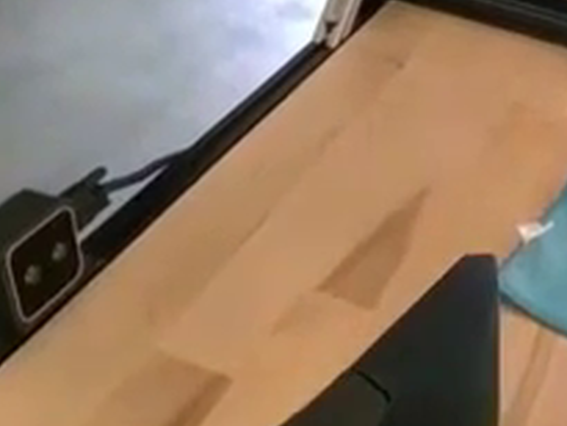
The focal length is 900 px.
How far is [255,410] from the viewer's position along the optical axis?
42.8 centimetres

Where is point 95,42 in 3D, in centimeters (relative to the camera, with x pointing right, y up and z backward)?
(-46.2, 43.7, -241.4)

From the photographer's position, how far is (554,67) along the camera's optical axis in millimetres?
688

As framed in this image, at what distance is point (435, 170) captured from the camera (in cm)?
57.5

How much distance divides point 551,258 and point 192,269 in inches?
7.75

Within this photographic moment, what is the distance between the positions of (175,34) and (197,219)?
6.564 feet

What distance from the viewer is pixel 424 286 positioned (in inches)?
19.34

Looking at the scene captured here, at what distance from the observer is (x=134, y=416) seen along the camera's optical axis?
427 millimetres

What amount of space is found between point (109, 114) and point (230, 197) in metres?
1.655

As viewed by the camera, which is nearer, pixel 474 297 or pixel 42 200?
pixel 474 297

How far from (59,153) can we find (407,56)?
1447mm

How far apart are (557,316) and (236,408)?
0.171 m

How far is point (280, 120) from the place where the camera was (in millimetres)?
612

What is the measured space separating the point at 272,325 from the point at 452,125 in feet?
0.735

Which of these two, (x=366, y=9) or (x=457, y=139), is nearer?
(x=457, y=139)

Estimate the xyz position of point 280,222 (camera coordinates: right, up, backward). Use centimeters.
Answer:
(0.1, -0.5, -52.9)

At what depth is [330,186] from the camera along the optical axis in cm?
55.9

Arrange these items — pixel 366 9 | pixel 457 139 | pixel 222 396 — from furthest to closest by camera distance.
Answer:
pixel 366 9 → pixel 457 139 → pixel 222 396

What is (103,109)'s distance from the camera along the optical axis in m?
2.169

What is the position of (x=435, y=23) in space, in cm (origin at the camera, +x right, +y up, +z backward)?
(12.7, 15.8, -73.3)

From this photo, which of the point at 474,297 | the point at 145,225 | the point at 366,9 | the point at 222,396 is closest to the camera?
the point at 474,297

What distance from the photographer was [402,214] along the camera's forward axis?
1.766ft

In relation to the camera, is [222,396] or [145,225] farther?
[145,225]
